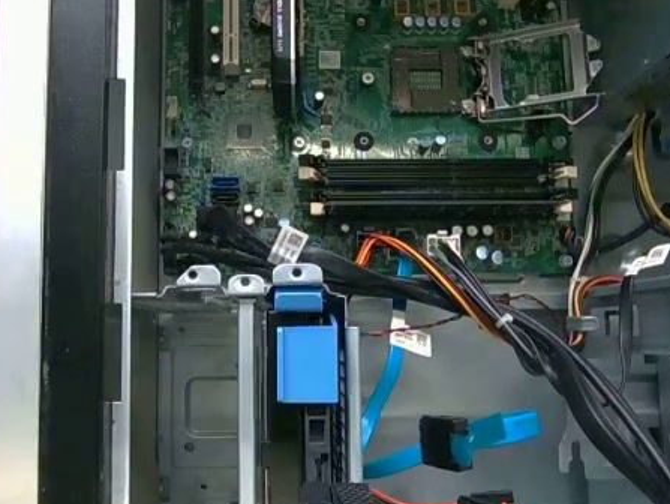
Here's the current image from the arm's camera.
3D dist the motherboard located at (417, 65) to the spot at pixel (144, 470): 0.279m
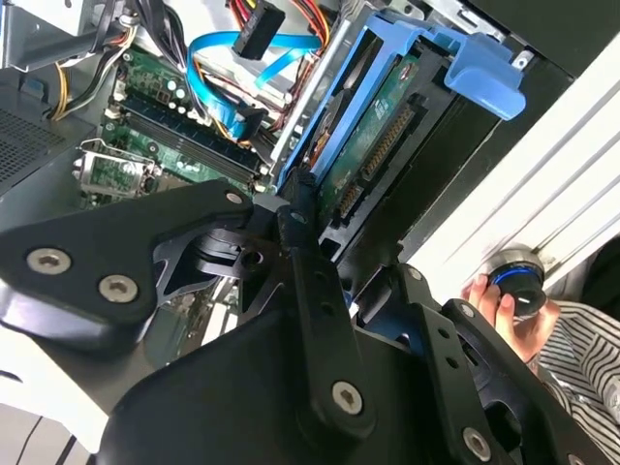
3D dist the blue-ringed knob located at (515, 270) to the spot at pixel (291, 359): 0.431m
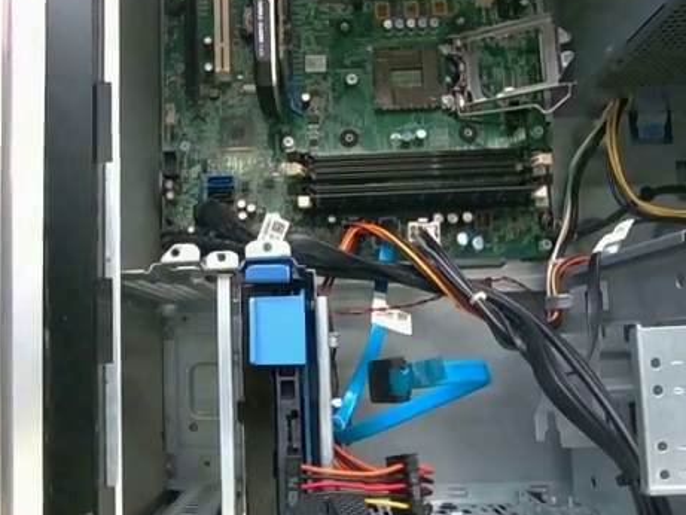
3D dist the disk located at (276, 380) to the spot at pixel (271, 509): 0.049m
